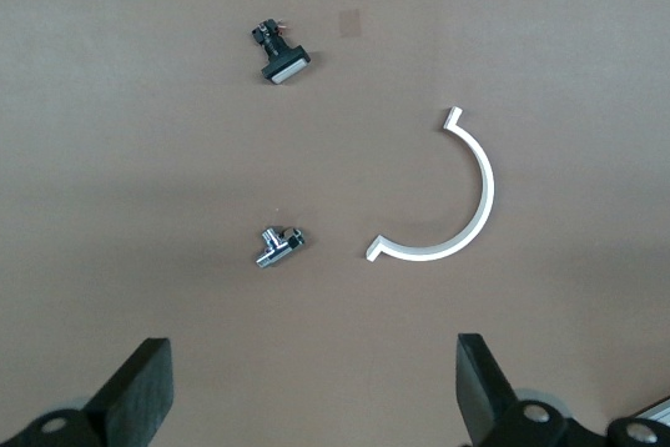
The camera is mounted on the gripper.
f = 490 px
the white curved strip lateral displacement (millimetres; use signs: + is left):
-136
